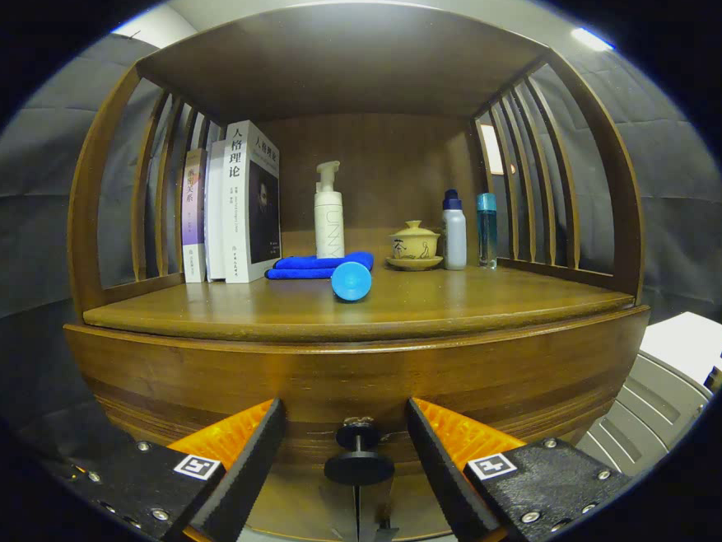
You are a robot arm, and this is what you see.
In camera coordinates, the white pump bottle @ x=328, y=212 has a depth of 39.8 centimetres.
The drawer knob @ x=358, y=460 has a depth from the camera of 9.7 centimetres.
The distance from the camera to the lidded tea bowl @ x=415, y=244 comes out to 39.3 centimetres.
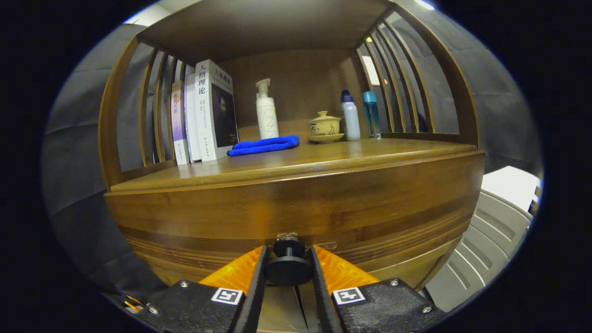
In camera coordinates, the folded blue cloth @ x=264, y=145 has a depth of 34.6 centimetres.
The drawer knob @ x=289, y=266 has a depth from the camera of 10.4 centimetres.
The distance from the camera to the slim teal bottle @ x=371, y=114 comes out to 40.0 centimetres.
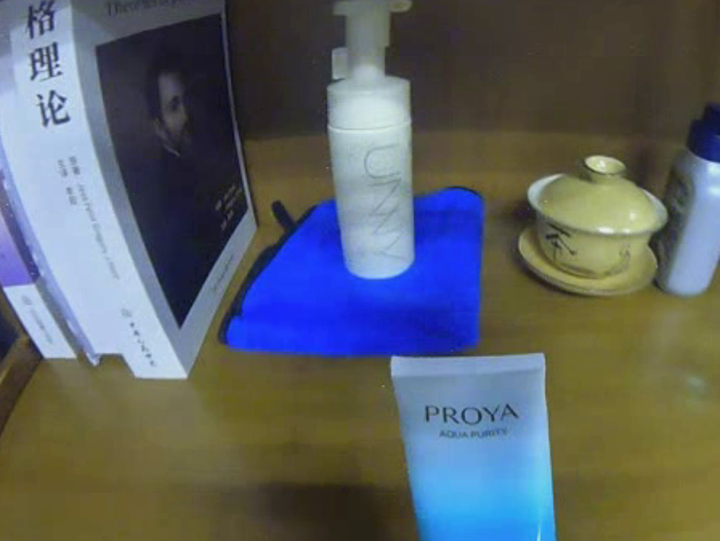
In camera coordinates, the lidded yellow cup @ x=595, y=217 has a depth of 26.6 centimetres.
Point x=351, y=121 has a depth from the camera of 25.6 centimetres.
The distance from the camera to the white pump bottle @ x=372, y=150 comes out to 26.4 centimetres.
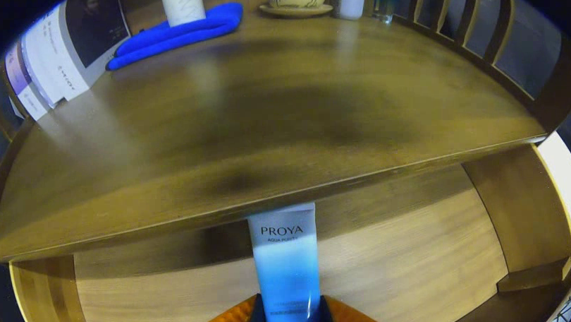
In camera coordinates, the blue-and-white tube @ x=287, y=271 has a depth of 10.7 centimetres.
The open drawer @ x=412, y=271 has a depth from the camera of 15.7 centimetres.
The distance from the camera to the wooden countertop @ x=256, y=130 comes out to 10.0 centimetres.
